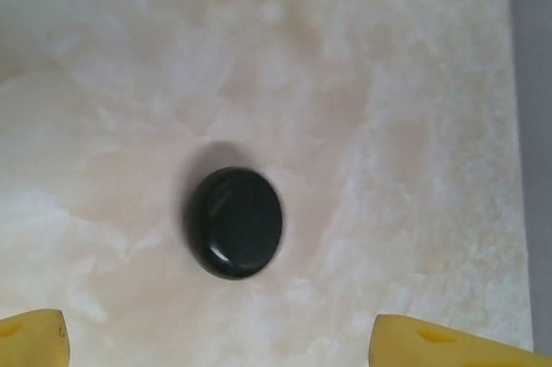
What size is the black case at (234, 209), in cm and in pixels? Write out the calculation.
True size ≈ 4.8 cm
Edge pixels: (234, 167), (234, 280)
Size in the image = 280 − 167 = 113 px
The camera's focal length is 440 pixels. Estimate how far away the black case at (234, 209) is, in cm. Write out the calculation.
Depth = focal length × true size ÷ size in the image = 440 × 4.8 ÷ 113 = 18.7 cm
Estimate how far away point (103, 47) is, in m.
0.17
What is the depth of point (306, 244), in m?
0.24
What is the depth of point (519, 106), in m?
0.51
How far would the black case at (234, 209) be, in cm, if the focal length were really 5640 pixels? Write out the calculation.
Depth = focal length × true size ÷ size in the image = 5640 × 4.8 ÷ 113 = 239.6 cm
